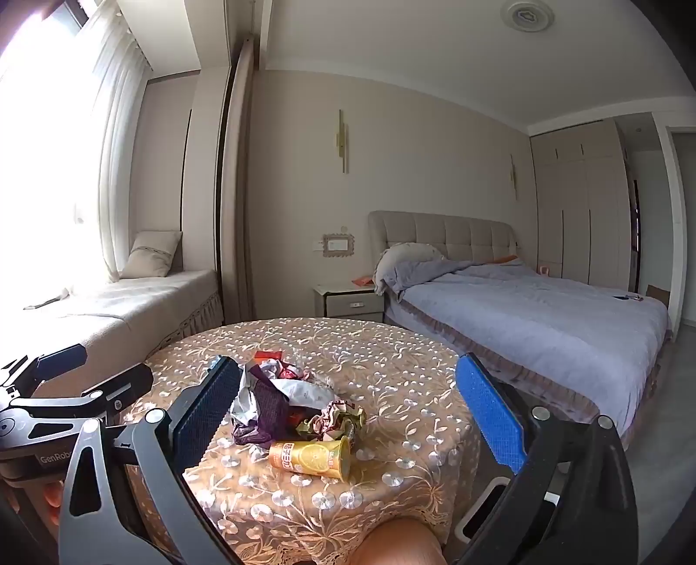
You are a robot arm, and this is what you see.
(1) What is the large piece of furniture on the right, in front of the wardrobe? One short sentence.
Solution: It is a bed.
(2) For this image, determine the depth of the spot located at (310, 459). Report lengths in meters.
Solution: approximately 0.24 metres
(3) The spot at (433, 262) or the spot at (511, 196): which one is nearer the camera?
Solution: the spot at (433, 262)
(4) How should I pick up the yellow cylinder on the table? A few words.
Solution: Grip gently around its middle.
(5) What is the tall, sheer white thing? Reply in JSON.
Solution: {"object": "curtain"}
(6) The spot at (180, 389) and the spot at (386, 294): how much farther off is the second one in meters?
Solution: approximately 1.58 metres
